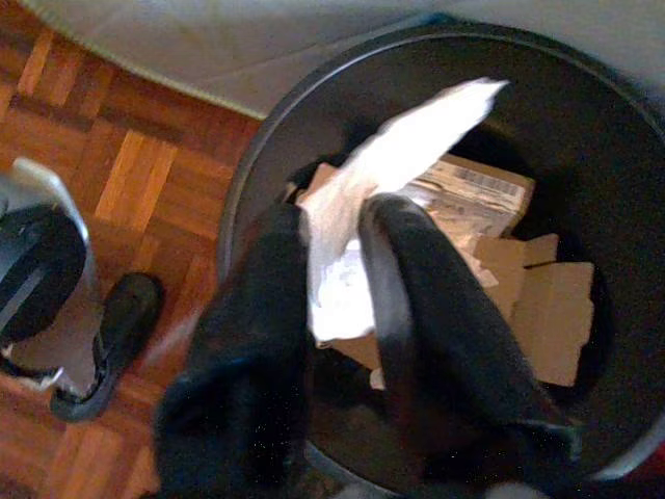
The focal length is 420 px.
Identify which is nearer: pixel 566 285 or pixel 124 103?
pixel 566 285

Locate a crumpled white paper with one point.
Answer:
(399, 156)

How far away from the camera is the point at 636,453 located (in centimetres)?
22.4

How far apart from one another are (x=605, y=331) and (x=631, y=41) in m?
0.18

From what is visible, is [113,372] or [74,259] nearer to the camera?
[74,259]

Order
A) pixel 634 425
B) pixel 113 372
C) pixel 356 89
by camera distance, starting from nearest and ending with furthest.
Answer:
1. pixel 634 425
2. pixel 356 89
3. pixel 113 372

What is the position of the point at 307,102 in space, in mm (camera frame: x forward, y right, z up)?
(271, -15, 96)

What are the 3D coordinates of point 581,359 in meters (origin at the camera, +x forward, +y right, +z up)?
(0.283, 0.170, -0.074)

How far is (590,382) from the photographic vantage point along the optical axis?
0.27m

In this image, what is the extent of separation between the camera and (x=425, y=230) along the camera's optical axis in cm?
7.6

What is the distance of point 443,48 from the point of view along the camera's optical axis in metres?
0.26

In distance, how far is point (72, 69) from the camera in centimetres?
62.7

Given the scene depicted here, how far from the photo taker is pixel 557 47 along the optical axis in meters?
0.24

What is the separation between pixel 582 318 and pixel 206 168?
0.50 metres

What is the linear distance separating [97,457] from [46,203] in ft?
1.60

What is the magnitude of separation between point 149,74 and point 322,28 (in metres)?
0.36

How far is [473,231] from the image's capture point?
13.45 inches

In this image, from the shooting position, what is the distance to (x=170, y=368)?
0.60m
